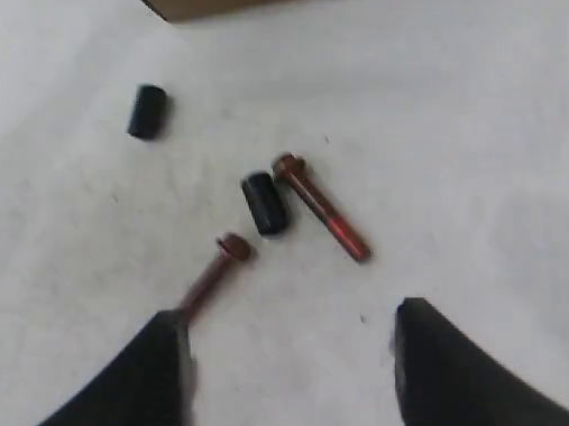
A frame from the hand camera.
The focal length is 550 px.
Please report the distance between the lens and the surface at (421, 170). Answer: 27.4 centimeters
How far would I have to move to get from the surface at (421, 170) to the surface at (376, 257) in a straight line? Answer: 4.9 centimeters
What distance is the surface at (315, 53) from the camera at? Answer: 32.2 centimeters
Does the camera see the surface at (83, 335) at a greater distance than the surface at (431, 213)? (Y/N) Answer: Y
Work out whether the surface at (376, 257) or the surface at (55, 294) is the more distant one. Answer: The surface at (55, 294)
What's the depth of the surface at (247, 351) in this frame? Answer: 28.8 centimeters
From the surface at (247, 351), how far is the surface at (83, 335)? Answer: 11.0 centimeters
